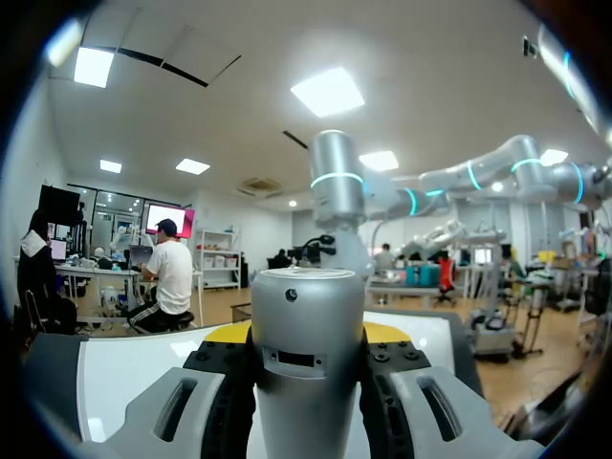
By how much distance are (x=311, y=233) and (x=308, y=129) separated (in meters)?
3.679

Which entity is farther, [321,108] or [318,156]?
[321,108]

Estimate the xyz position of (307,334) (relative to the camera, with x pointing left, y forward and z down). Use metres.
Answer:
(0.001, 0.068, 0.036)

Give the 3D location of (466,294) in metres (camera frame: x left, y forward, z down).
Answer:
(-3.567, 3.521, 1.320)

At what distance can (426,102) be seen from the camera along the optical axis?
5.396 ft

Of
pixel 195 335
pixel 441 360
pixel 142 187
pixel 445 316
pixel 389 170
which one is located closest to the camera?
pixel 441 360

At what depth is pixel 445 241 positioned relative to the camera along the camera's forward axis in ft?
4.404

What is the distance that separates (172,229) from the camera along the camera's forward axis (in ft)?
4.845

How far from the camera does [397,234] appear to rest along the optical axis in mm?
4737

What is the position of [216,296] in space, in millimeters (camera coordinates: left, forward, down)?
(1978, 3798, 1264)

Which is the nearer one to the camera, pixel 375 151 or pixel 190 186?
pixel 375 151

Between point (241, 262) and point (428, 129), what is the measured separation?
5106 millimetres

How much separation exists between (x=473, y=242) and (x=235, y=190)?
5.102m

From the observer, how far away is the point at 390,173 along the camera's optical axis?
3.667m

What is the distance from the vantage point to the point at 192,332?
0.423 metres

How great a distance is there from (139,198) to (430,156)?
6884 millimetres

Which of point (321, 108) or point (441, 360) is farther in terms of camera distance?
point (321, 108)

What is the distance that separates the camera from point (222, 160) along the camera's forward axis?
326.6 centimetres

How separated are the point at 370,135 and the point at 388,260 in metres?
2.367

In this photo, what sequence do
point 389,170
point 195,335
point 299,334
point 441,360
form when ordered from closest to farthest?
point 299,334 → point 441,360 → point 195,335 → point 389,170

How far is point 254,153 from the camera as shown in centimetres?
310.5

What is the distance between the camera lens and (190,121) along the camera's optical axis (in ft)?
6.818

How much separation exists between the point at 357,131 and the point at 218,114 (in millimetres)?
1852
